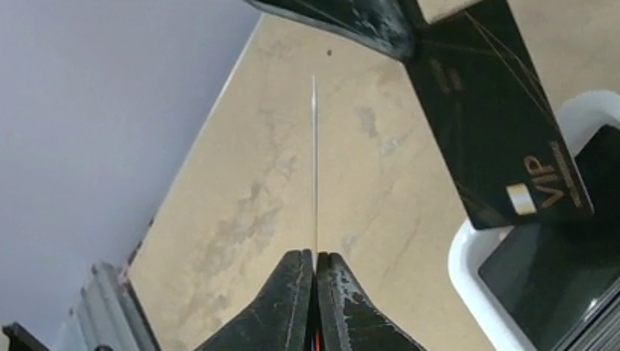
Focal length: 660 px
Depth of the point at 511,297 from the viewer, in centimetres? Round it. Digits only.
27

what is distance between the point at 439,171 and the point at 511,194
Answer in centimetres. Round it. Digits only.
14

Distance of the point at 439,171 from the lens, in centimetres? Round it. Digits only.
39

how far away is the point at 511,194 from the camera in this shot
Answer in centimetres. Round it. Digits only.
25

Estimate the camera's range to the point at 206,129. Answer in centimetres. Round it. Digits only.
72

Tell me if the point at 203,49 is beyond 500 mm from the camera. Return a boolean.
True

